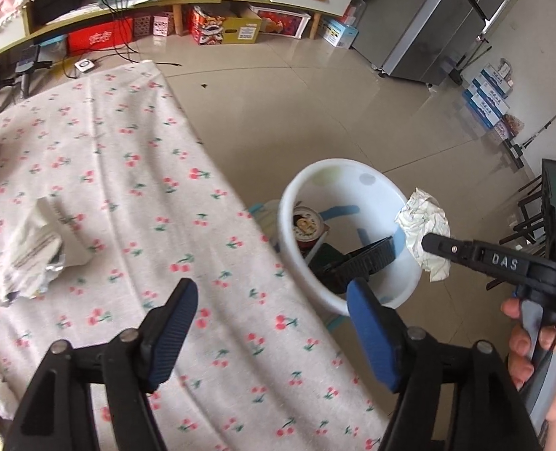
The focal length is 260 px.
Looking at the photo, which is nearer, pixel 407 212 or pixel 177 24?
pixel 407 212

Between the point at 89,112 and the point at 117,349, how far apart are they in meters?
0.269

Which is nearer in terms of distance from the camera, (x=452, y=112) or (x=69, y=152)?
(x=69, y=152)

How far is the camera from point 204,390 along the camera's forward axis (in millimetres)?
151

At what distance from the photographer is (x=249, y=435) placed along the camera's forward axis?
5.64 inches

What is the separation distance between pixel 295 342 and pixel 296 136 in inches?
26.75

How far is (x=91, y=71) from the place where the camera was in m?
0.623

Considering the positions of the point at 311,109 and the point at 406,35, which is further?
the point at 406,35

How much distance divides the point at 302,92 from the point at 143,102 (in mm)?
784

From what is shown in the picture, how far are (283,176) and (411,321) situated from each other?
536 millimetres

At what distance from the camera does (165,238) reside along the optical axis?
0.625 ft

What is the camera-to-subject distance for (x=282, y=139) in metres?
0.737

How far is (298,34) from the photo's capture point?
3.709 feet

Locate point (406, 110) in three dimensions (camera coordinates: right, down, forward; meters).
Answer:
(0.689, -0.605, 1.159)

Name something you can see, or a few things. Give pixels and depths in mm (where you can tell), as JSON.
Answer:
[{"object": "torn wrapper", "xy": [30, 247]}, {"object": "white bin", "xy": [402, 289], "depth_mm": 264}]

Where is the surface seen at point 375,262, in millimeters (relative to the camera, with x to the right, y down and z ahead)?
(130, 50, 328)

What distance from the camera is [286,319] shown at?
199 millimetres

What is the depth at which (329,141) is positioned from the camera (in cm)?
80.5
